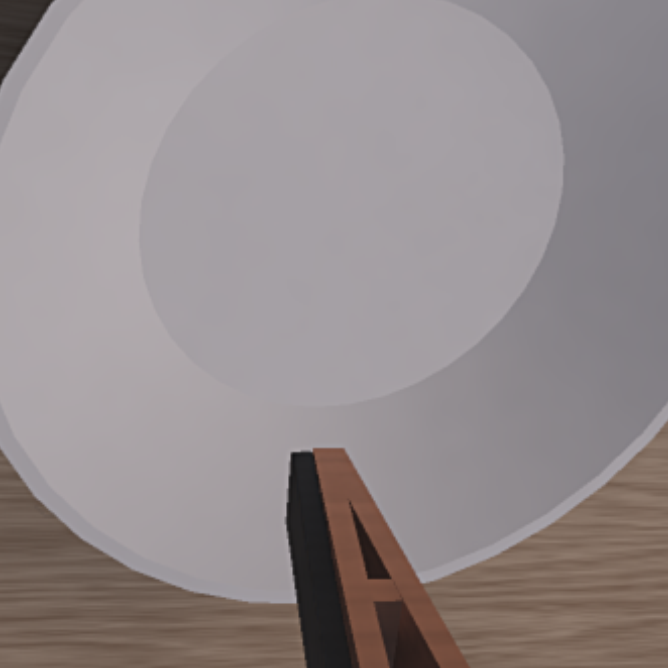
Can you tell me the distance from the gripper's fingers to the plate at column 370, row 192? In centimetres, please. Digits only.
10.4

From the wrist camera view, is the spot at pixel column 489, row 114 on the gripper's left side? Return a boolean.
False

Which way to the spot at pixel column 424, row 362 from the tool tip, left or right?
right

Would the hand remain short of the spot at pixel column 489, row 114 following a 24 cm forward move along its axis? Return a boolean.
False

